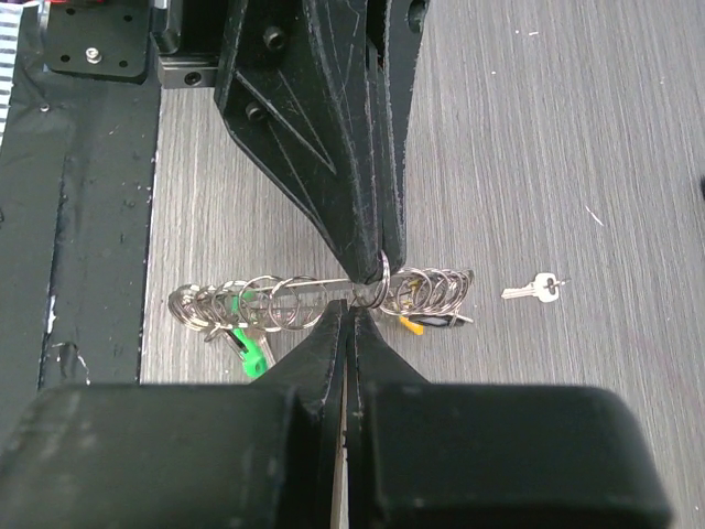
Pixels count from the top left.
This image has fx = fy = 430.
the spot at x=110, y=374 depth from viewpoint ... 11.3 in
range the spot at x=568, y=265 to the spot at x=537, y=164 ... 3.6 in
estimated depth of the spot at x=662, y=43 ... 17.2 in
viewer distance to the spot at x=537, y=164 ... 15.0 in
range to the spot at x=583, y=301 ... 14.3 in
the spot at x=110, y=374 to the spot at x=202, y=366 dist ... 2.3 in
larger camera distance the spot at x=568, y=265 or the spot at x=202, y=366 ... The spot at x=568, y=265
